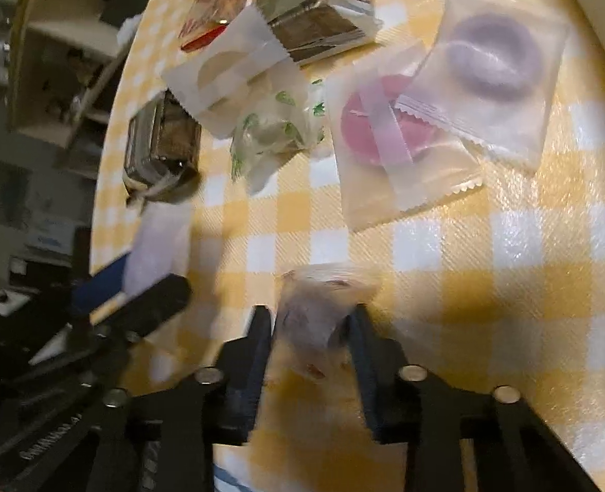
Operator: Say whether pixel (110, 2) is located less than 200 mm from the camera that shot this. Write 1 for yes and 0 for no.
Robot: 0
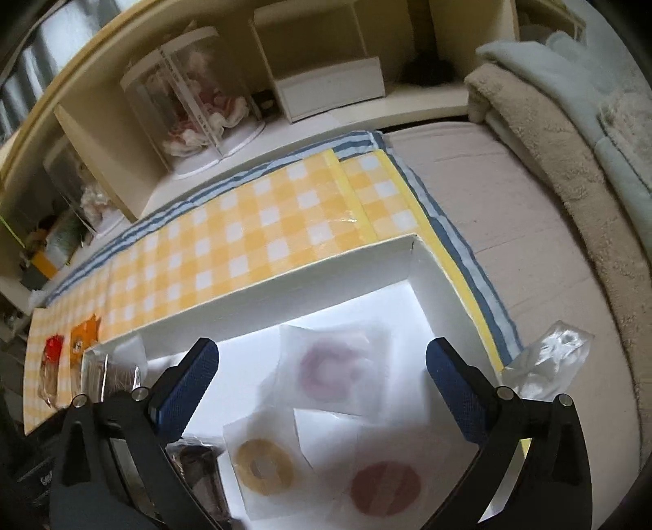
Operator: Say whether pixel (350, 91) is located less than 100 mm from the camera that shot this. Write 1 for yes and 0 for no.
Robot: 0
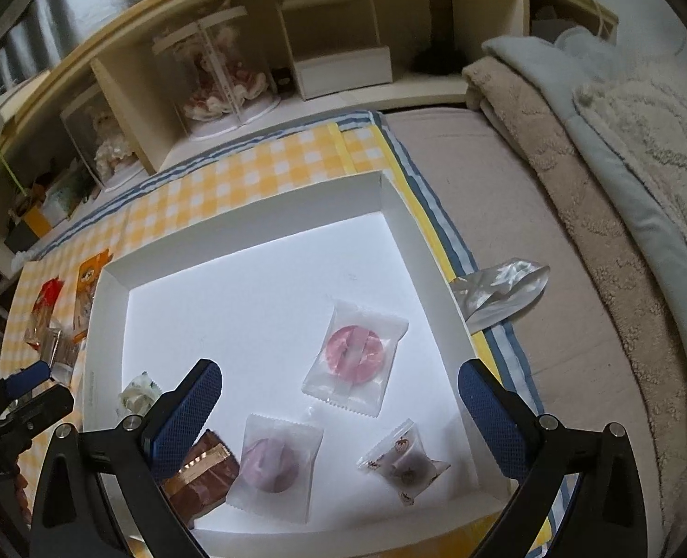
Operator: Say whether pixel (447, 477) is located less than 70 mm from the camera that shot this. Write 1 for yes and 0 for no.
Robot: 0
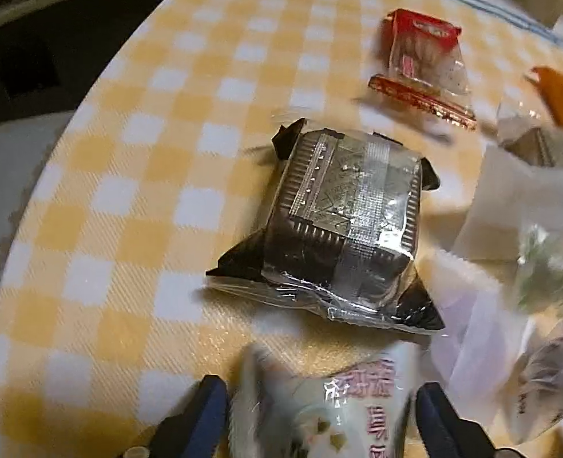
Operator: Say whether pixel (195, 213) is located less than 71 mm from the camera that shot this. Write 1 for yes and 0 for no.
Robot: 0
